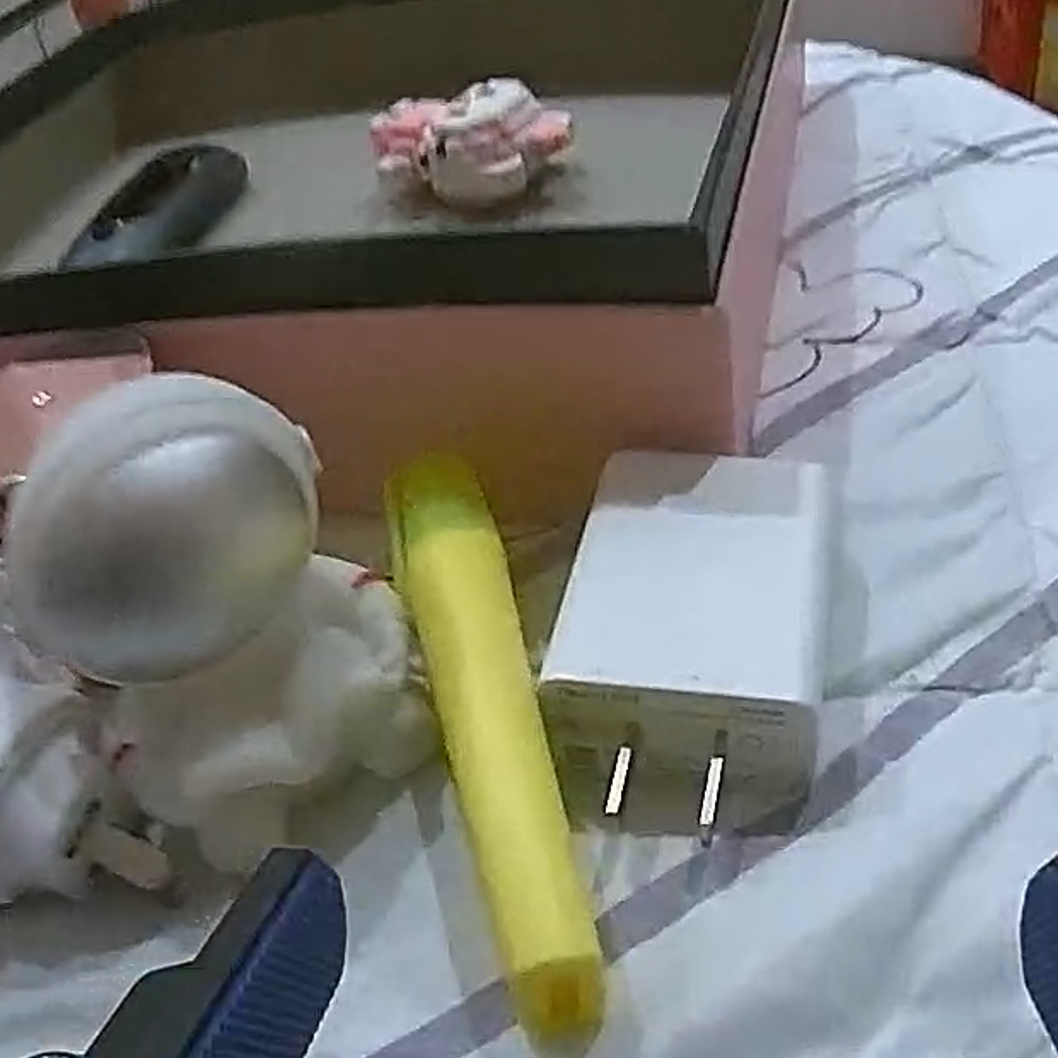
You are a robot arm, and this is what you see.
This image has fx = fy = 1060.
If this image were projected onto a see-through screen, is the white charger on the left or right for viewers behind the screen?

left

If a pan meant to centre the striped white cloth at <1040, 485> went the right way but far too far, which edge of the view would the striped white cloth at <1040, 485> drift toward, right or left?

left

